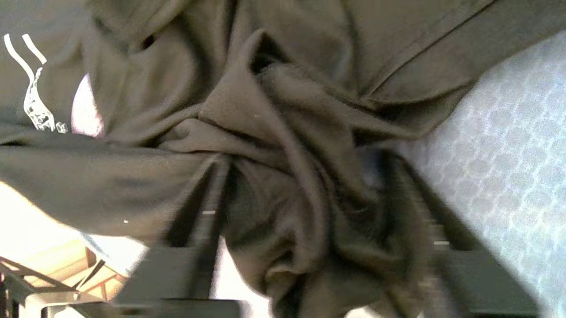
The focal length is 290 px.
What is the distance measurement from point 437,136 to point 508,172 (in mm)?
28

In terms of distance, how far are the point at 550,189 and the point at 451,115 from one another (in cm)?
4.2

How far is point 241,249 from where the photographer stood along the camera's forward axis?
3.76 inches

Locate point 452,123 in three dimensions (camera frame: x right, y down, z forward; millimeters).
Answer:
(59, -12, 98)

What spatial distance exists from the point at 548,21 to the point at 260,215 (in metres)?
0.11

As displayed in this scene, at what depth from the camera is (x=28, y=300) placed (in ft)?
1.53

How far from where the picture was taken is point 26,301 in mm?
462

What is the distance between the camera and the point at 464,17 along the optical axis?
0.305 feet

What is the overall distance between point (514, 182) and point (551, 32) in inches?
1.89

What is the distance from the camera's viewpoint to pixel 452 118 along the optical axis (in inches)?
3.75

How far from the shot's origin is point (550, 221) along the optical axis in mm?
95

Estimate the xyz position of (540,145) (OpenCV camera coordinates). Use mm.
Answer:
(84, -4, 92)

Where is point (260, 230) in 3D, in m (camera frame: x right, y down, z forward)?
(-0.007, 0.024, 0.095)

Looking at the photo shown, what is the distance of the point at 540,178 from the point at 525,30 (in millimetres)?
48

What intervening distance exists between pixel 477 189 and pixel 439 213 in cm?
4.5

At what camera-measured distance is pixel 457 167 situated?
0.348ft

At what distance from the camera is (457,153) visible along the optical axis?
0.10m

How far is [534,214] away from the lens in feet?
0.32
